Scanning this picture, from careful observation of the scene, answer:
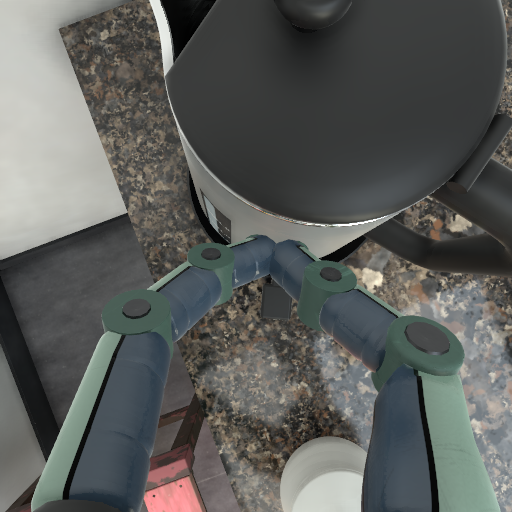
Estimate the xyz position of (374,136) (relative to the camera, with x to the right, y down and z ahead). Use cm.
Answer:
(3.8, -3.9, 11.5)

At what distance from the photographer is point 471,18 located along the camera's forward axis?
0.380 feet

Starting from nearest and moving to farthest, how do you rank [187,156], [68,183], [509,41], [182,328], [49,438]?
[182,328] → [187,156] → [509,41] → [68,183] → [49,438]

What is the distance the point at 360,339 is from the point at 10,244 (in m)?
1.190

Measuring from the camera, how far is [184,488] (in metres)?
0.783

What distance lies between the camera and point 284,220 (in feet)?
0.417

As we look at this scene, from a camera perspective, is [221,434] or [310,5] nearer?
[310,5]

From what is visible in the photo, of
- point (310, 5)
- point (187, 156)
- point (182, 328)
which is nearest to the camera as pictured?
point (182, 328)

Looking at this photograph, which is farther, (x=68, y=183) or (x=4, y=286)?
(x=4, y=286)

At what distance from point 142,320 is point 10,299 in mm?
1464

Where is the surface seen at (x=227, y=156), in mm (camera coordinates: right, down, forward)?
(-9, -33, 118)

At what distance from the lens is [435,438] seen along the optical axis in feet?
0.148

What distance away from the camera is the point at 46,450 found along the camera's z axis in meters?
1.161

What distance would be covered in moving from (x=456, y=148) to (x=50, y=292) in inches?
54.67

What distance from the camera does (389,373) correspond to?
0.062 meters

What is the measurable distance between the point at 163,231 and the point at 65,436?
0.304m

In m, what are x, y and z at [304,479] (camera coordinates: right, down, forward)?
(0.038, 0.177, 0.280)

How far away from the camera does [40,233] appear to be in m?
1.014

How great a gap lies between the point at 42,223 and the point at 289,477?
2.965 feet

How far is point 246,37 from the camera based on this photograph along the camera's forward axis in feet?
0.377

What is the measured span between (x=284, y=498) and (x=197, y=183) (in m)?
0.269

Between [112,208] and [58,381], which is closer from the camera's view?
[112,208]

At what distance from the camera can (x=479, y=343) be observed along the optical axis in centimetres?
33.9
